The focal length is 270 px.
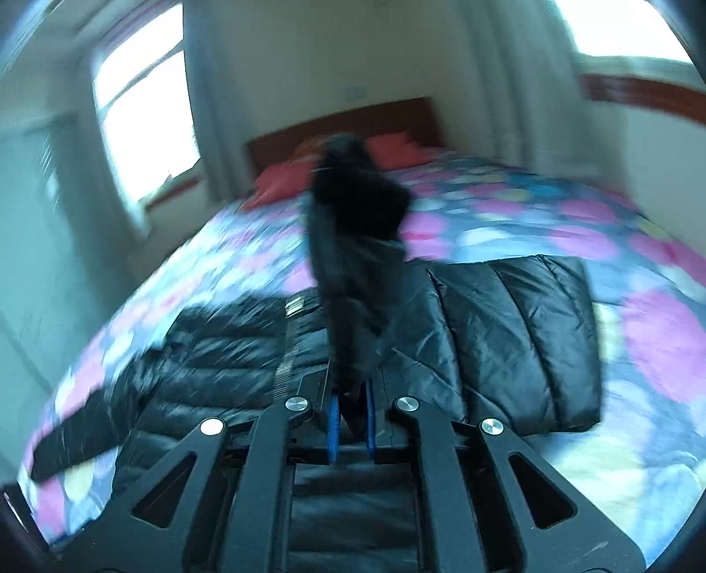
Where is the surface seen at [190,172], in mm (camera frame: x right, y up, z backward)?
(-1239, 861, -1673)

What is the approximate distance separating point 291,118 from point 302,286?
154.4 centimetres

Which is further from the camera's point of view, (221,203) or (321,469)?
(221,203)

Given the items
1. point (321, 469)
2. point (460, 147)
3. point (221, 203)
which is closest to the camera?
point (321, 469)

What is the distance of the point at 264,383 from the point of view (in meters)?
0.27

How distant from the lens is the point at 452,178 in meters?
0.86

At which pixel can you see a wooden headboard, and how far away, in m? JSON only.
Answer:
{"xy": [344, 119], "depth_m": 1.484}

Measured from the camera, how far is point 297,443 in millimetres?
62

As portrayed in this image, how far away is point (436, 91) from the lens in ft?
4.25

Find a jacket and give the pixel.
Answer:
(358,247)

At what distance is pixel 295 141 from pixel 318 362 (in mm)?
1632

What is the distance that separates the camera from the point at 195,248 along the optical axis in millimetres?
962

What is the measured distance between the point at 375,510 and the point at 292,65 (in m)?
2.04

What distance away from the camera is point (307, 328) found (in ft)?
1.08

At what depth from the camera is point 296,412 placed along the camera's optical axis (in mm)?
69

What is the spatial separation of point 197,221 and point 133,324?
1.50m

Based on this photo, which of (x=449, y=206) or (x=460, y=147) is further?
(x=460, y=147)

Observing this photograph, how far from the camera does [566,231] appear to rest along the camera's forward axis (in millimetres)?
388

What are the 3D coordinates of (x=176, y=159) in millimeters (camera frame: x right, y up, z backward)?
(-1409, 1001, -1654)
